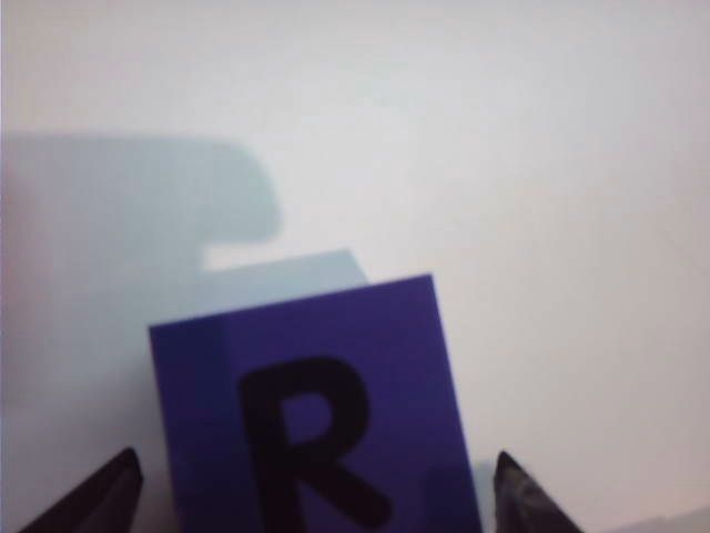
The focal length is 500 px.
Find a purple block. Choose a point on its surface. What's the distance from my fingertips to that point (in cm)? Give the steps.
Where the fingertips would meet: at (315, 470), depth ~ 9.5 cm
Purple block: at (312, 413), depth ~ 8.5 cm
Forward = object depth - fingertip depth = 8.5 - 9.5 = -1.0 cm
Right of the fingertips ~ 0.0 cm
Down from the fingertips ~ -1.3 cm
Total distance = sqrt(forward**2 + right**2 + down**2) = sqrt((-1.0)**2 + 0.0**2 + (-1.3)**2) = 1.6 cm
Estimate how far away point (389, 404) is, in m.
0.09
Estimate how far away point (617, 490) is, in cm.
14.9
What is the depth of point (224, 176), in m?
0.14
